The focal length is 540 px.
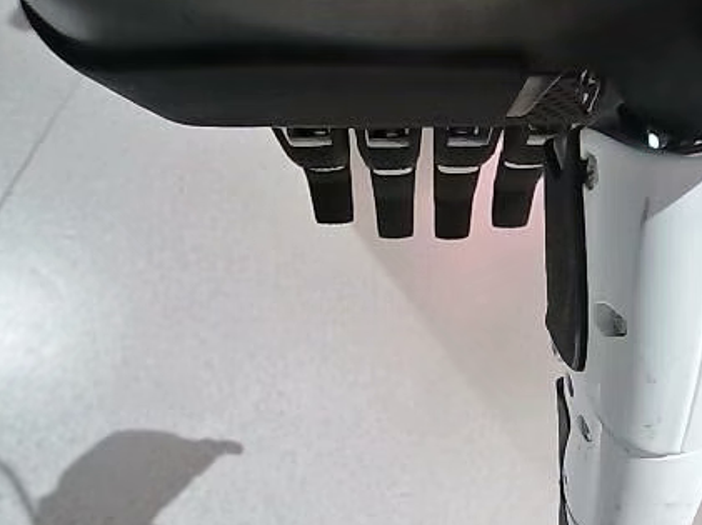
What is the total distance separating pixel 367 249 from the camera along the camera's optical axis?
2.951 ft

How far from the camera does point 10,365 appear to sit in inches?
22.27

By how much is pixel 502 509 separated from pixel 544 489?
95mm

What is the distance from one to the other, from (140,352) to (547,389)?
0.646 meters

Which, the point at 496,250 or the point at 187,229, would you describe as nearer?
the point at 187,229

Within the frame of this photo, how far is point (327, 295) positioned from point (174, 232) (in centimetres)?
22.0

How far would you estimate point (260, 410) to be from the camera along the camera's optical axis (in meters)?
0.653

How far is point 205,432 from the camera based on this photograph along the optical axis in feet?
1.999

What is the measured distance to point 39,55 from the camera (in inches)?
31.99

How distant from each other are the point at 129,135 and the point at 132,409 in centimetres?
39.5

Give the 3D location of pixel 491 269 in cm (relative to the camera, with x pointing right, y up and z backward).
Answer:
(27.2, -1.4, -102.6)

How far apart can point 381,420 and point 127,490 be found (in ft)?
1.004

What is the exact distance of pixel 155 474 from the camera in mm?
563

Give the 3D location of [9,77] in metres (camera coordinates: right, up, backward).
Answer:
(-0.434, 0.238, -0.769)

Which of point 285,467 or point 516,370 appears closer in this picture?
point 285,467

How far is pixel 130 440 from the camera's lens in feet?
1.874

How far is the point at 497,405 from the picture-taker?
32.68 inches

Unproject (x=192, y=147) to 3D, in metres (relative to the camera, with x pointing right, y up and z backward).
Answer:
(-0.229, 0.169, -0.841)

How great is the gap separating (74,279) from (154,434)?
196 mm

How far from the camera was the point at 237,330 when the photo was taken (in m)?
0.698
